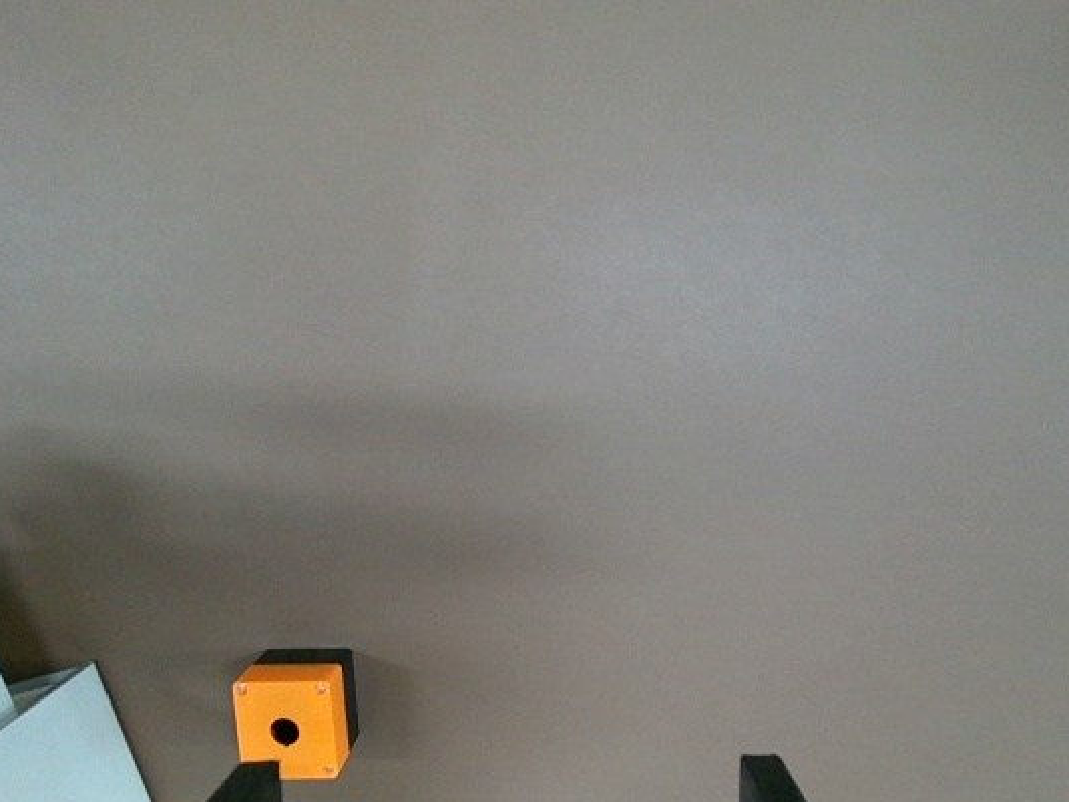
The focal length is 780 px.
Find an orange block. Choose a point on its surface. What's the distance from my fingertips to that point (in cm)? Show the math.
Where the fingertips would meet: at (512, 768), depth ≈ 16.4 cm
Orange block: at (288, 704), depth ≈ 56.3 cm
Forward = object depth - fingertip depth = 56.3 - 16.4 = 39.9 cm
Right of the fingertips ≈ -18.9 cm
Down from the fingertips ≈ 9.9 cm
Distance = √(forward² + right² + down²) = √(39.9² + (-18.9)² + 9.9²) = 45.2 cm
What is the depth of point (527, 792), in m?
0.65
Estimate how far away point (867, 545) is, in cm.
60.1
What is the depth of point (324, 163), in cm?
55.5
